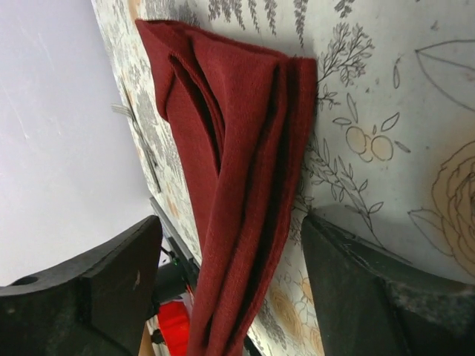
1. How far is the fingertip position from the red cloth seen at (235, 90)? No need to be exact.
approx. 6 cm
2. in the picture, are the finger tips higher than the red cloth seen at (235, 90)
no
